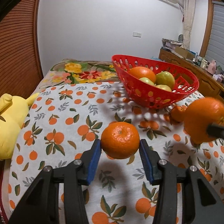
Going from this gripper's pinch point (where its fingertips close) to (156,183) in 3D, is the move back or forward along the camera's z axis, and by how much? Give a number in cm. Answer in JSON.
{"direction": "back", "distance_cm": 6.9}

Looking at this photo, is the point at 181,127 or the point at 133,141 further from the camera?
the point at 181,127

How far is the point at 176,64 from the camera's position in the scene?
4.803 feet

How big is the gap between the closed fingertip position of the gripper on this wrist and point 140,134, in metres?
0.092

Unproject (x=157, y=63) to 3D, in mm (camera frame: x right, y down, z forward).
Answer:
(164, -180, 331)

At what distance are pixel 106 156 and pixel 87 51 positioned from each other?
6.854 ft

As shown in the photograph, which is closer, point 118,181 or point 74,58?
point 118,181

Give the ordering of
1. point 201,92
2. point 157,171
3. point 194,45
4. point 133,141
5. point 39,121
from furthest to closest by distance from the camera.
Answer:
1. point 194,45
2. point 201,92
3. point 39,121
4. point 133,141
5. point 157,171

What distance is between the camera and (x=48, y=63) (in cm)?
175.4

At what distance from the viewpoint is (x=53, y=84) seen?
0.772 meters

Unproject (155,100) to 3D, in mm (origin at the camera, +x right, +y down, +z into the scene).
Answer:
(91, -25, 209)

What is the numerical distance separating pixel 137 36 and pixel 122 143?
7.297 feet

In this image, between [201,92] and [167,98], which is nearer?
[167,98]

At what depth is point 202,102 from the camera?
0.108 m

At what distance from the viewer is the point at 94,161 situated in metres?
0.086

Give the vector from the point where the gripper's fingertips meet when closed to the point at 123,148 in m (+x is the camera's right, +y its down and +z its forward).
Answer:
(0.001, -0.001, -0.028)

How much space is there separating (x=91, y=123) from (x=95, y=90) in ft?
0.428

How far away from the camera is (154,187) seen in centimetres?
12.8

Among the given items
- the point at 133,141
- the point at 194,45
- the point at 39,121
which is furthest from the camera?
the point at 194,45

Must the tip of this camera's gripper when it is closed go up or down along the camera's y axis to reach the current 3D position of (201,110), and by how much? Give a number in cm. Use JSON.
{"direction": "up", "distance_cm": 4.0}

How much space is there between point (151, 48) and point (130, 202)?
95.25 inches

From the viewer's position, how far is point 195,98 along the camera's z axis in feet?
1.094

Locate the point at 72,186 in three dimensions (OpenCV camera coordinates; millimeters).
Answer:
(-26, 47, 52)

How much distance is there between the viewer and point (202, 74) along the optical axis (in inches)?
38.50

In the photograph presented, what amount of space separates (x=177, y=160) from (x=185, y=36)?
90.92 inches

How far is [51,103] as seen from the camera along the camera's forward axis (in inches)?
10.44

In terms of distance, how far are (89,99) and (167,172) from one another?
0.843 feet
